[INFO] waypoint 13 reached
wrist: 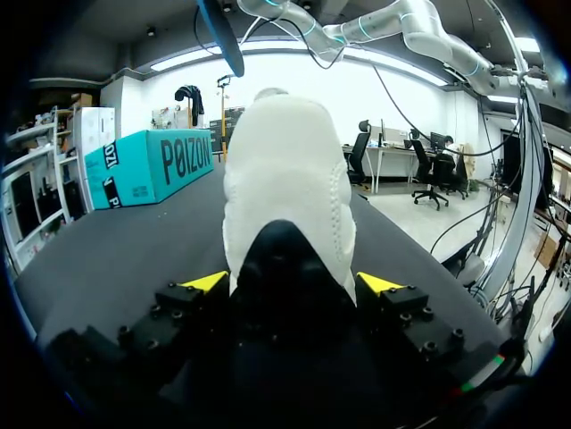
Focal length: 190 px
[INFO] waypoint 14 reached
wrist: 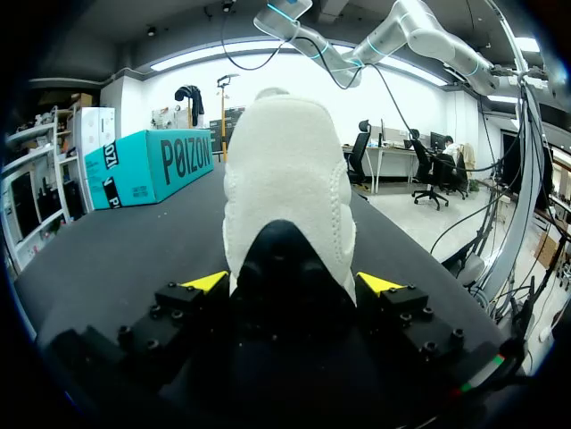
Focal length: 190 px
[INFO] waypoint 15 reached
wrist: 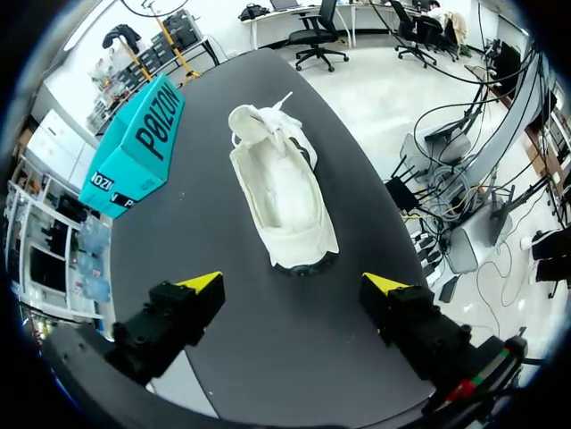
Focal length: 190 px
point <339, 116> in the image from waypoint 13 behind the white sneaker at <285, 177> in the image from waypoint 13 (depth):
287.6 cm
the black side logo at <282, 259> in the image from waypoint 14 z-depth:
6.6 cm
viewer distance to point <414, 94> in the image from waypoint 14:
270.2 cm
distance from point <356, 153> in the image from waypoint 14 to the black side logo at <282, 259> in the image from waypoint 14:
234.4 cm
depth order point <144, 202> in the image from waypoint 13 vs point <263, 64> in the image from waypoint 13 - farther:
point <263, 64> in the image from waypoint 13
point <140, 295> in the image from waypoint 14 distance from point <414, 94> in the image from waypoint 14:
452.0 cm
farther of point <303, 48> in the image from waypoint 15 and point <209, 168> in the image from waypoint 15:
point <303, 48> in the image from waypoint 15
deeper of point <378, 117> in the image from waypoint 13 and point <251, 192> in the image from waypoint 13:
point <378, 117> in the image from waypoint 13
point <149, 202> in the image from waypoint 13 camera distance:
31.9 cm
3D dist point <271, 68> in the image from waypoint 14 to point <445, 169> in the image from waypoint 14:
316.5 cm
